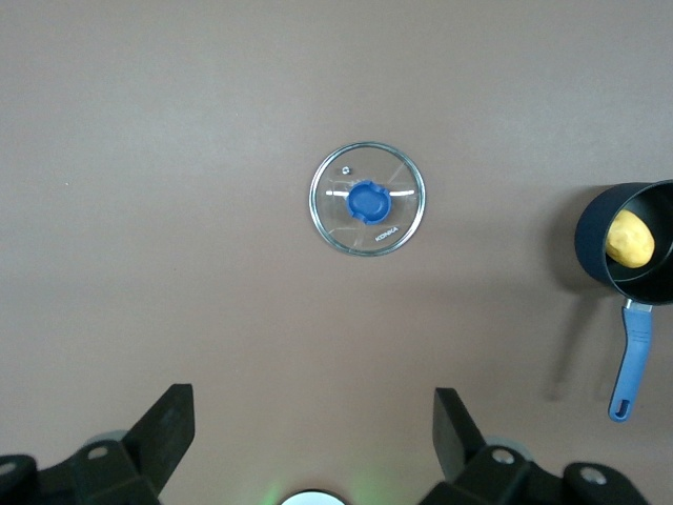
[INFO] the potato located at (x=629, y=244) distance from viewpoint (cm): 56.9
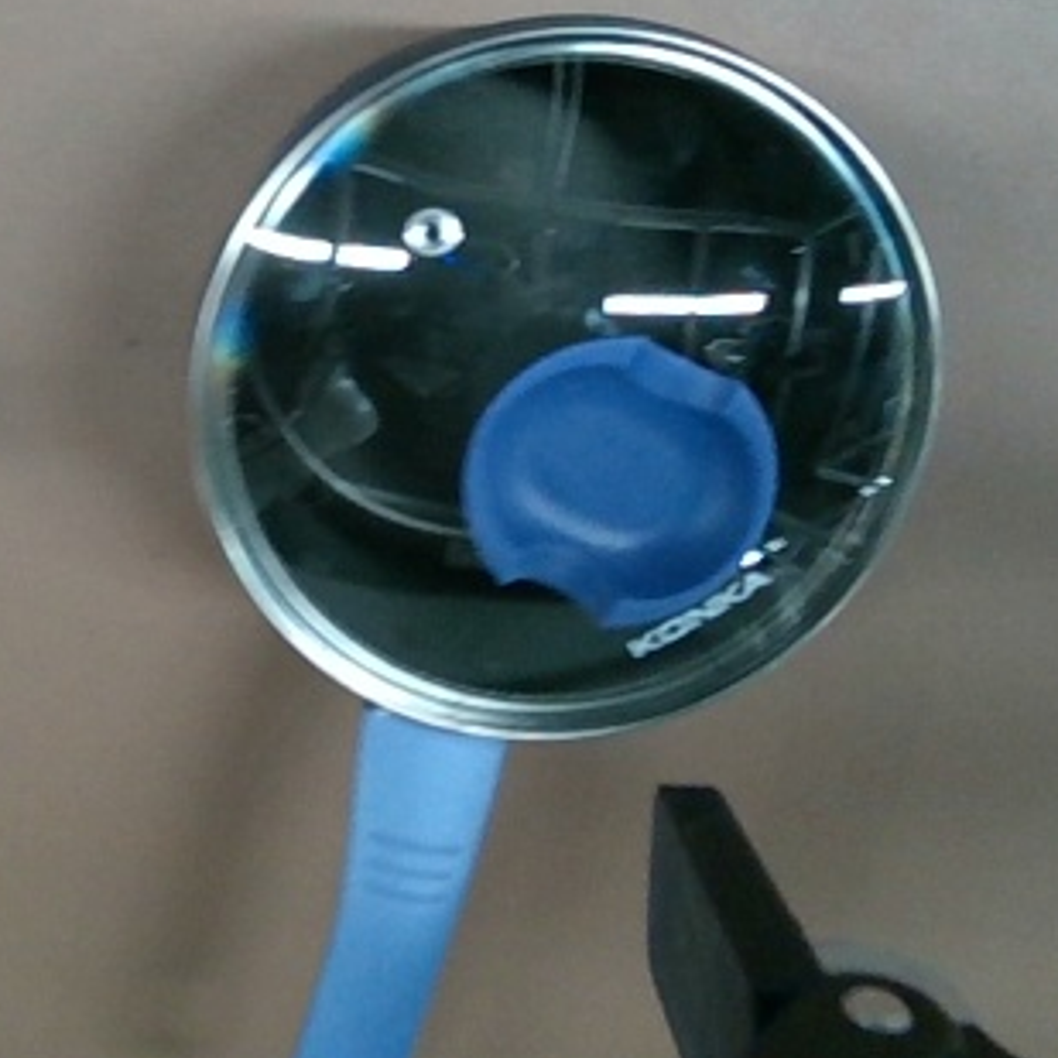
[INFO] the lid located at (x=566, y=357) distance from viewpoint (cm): 25.1
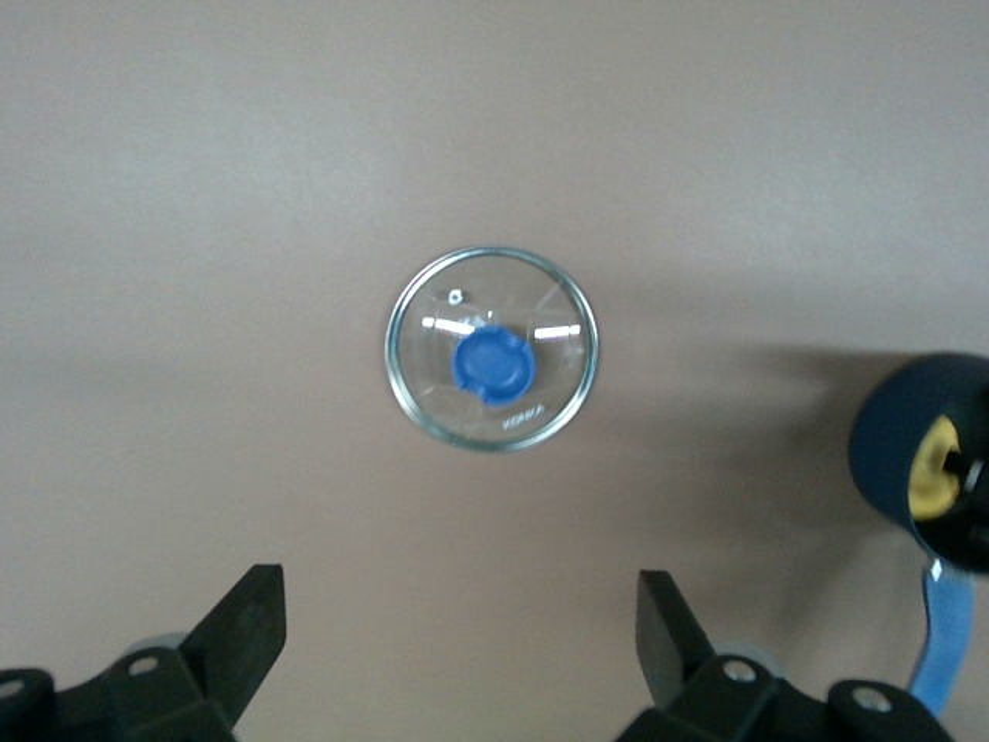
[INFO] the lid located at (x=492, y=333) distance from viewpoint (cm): 44.4
